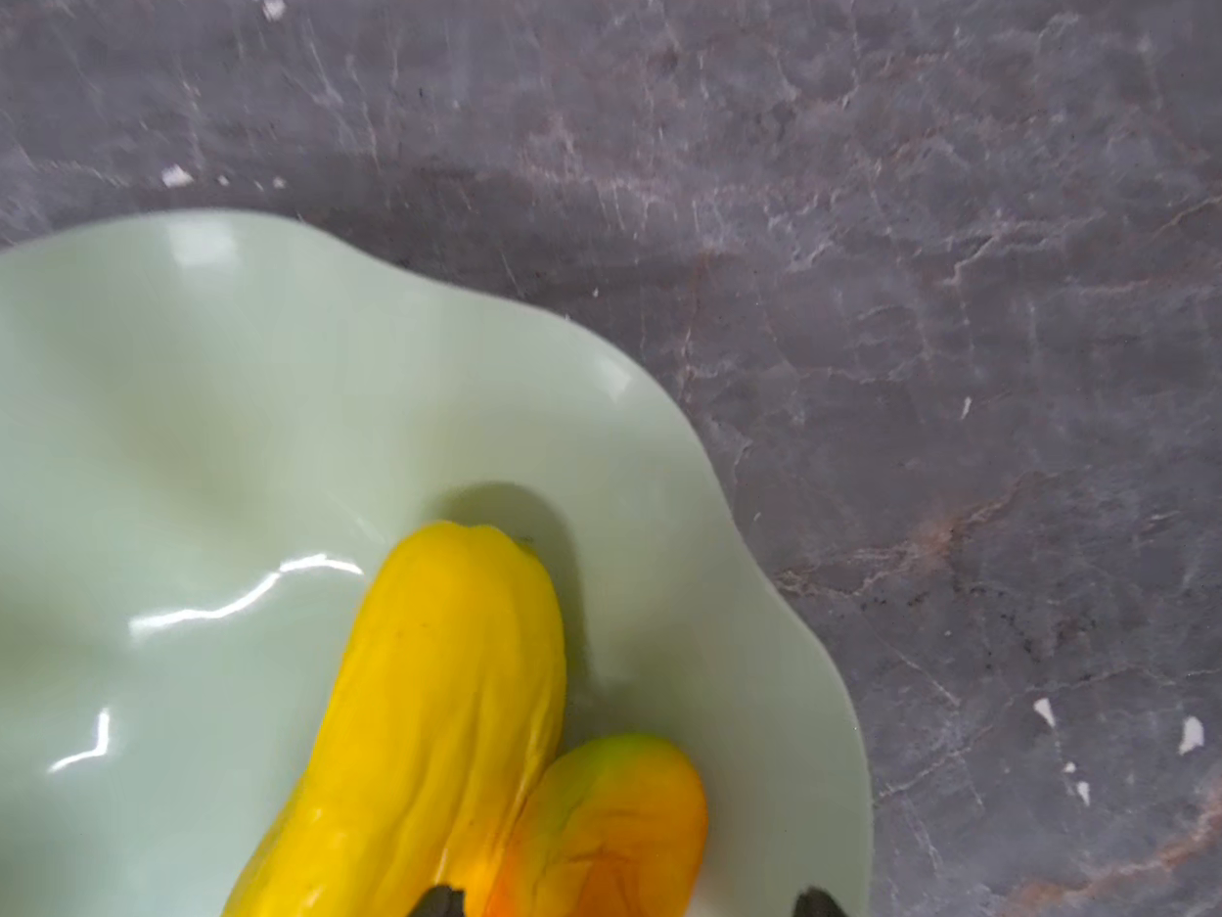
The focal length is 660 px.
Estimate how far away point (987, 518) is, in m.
0.191
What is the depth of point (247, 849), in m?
0.158
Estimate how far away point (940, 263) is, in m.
0.193
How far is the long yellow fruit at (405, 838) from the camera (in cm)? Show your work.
Real size ≈ 3.9 cm
Edges: (294, 788), (493, 878)
Size in pixels = √((493 − 294)² + (878 − 788)²) = 218 px
Distance = focal length × real size / size in pixels = 660 × 3.9 / 218 = 11.8 cm
